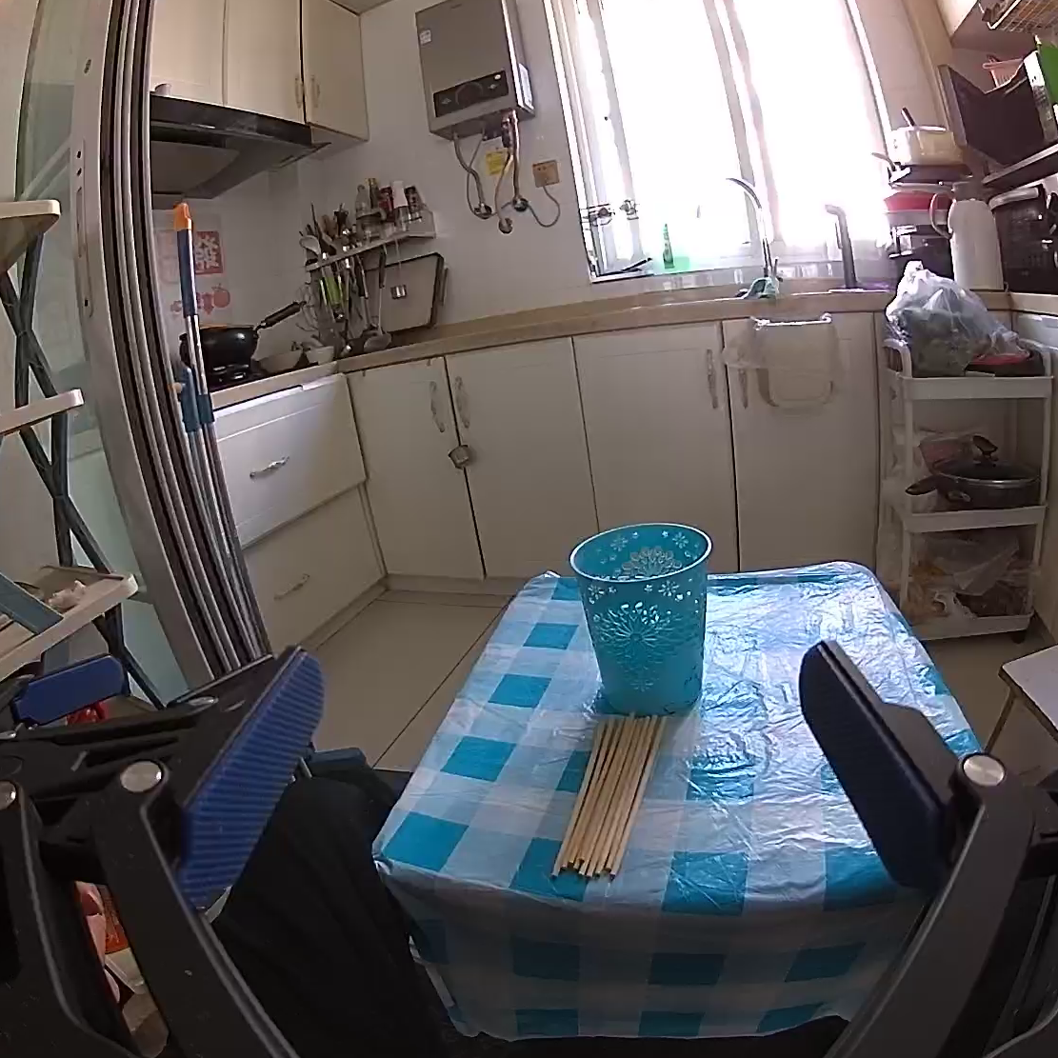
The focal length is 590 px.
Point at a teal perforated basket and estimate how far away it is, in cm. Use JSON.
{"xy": [633, 630], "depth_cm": 50.1}
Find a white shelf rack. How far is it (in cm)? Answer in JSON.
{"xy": [903, 389], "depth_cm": 100.3}
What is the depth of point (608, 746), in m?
0.50
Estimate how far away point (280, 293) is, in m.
2.06
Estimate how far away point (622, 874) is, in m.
0.35
